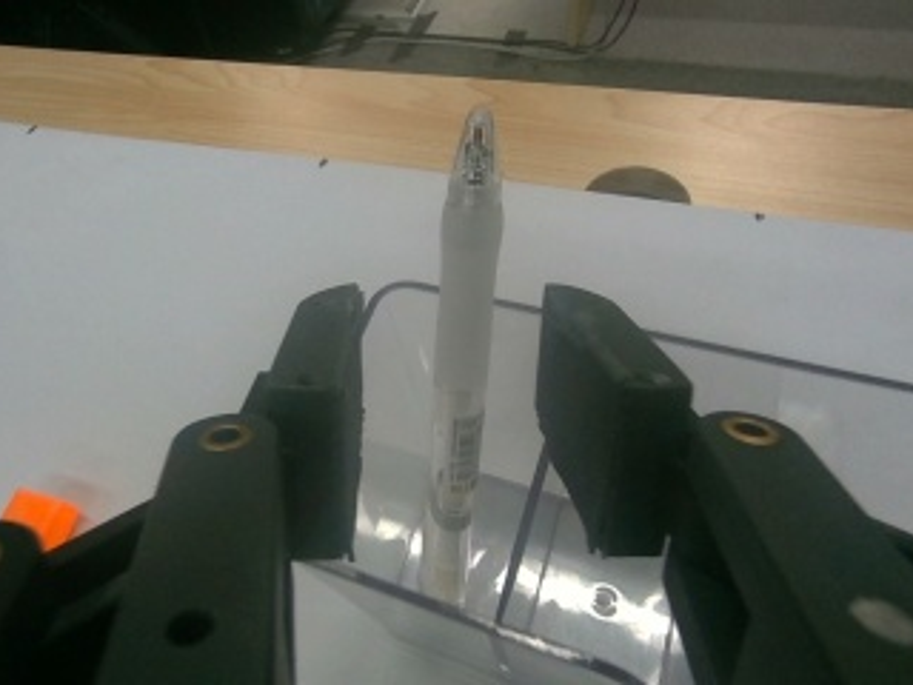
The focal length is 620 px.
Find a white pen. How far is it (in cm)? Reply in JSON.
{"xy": [472, 215], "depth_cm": 11.0}
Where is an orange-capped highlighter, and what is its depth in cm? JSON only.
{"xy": [35, 509], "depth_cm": 21.6}
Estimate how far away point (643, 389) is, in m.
0.074
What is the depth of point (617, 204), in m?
0.271
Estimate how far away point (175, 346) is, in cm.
26.5
